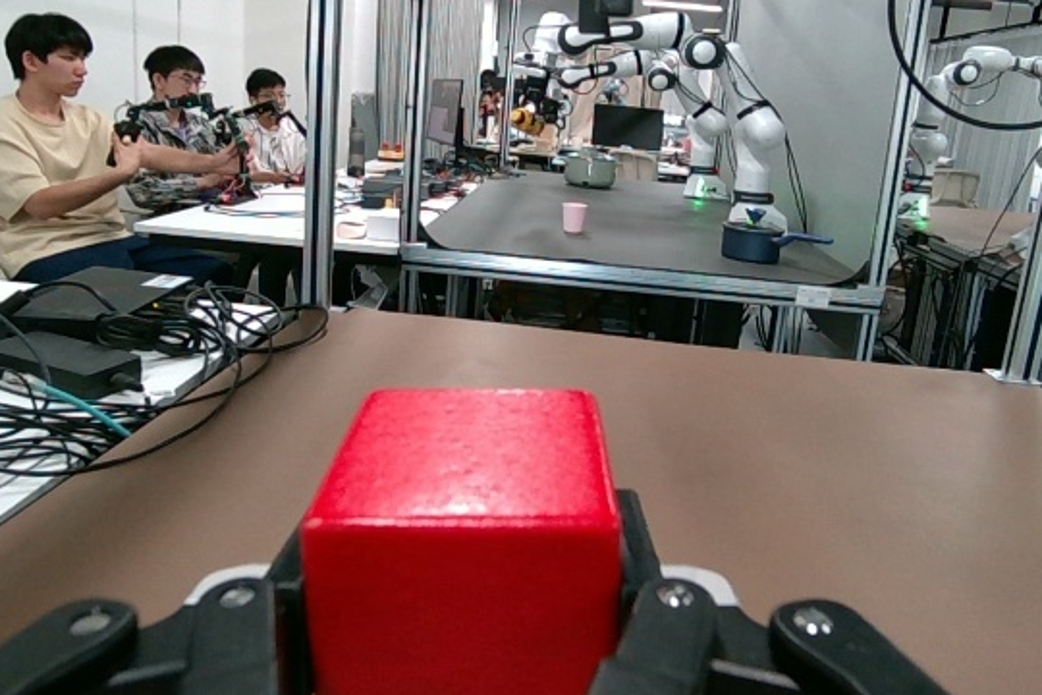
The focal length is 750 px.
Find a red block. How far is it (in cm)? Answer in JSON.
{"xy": [464, 518], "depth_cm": 11.7}
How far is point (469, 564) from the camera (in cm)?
11.8
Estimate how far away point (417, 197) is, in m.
2.10
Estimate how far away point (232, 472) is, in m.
0.75
